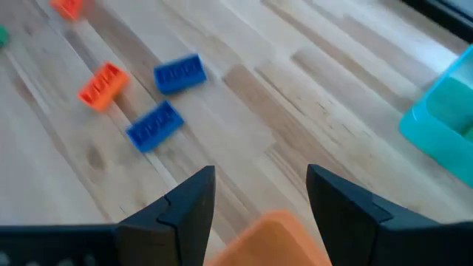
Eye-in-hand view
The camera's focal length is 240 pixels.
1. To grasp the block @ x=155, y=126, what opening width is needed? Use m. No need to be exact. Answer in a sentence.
Side to side, the width of the block @ x=155, y=126 is about 0.04 metres.
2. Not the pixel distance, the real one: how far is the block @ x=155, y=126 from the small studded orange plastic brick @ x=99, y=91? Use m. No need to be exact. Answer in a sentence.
The vector from the block @ x=155, y=126 to the small studded orange plastic brick @ x=99, y=91 has a length of 0.10 metres.
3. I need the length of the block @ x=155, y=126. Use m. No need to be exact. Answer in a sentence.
Based on the photo, the length of the block @ x=155, y=126 is estimated at 0.07 metres.
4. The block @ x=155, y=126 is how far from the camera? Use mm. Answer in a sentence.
The depth of the block @ x=155, y=126 is 305 millimetres.
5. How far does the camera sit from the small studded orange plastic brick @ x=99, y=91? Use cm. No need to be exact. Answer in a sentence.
The camera is separated from the small studded orange plastic brick @ x=99, y=91 by 33 centimetres.
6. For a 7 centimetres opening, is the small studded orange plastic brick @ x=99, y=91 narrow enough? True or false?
True.
